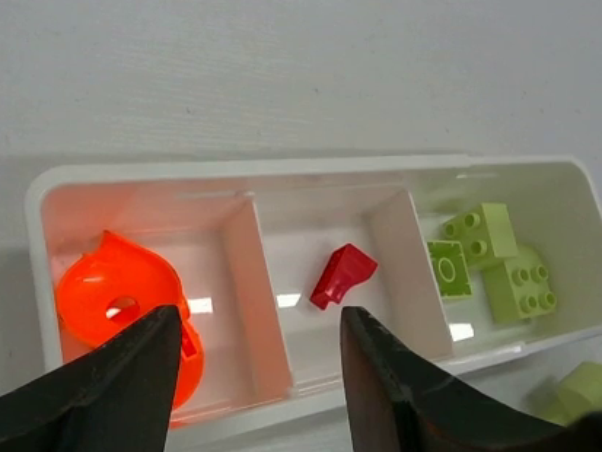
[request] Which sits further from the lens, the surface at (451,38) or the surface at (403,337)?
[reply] the surface at (451,38)
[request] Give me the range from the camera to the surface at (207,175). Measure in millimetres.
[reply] 213 millimetres
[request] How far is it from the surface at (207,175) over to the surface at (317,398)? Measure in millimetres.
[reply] 91 millimetres
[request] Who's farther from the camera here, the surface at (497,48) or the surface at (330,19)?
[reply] the surface at (497,48)
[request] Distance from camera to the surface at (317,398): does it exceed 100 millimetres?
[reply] yes
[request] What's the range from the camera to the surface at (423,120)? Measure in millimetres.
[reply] 368 millimetres
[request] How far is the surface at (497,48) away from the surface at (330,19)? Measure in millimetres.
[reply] 145 millimetres
